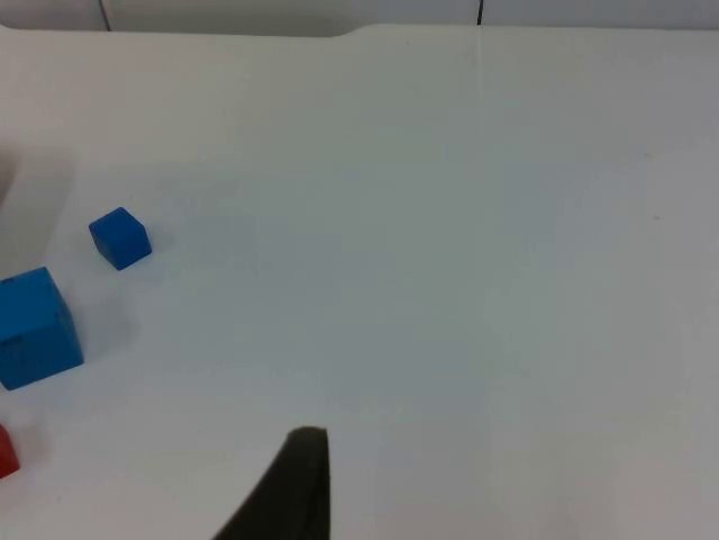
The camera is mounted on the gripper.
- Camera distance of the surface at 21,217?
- approx. 54.9 cm
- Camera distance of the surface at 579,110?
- approx. 63.7 cm
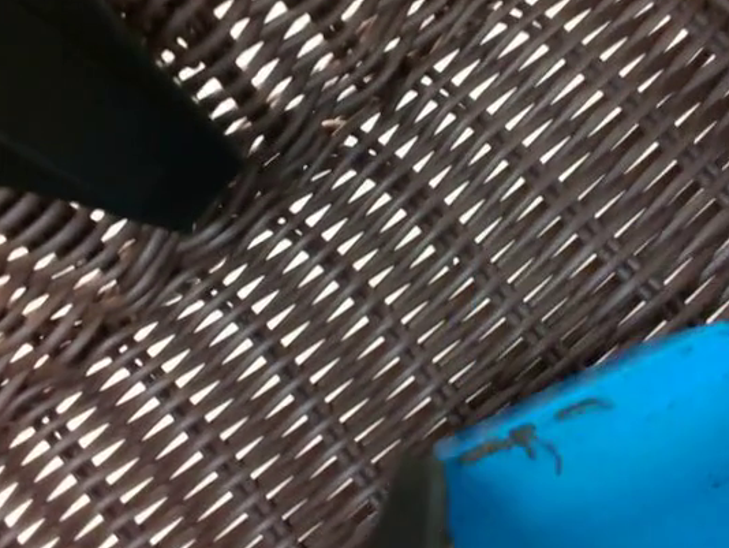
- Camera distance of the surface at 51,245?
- approx. 17.6 cm
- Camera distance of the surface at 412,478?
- approx. 10.4 cm
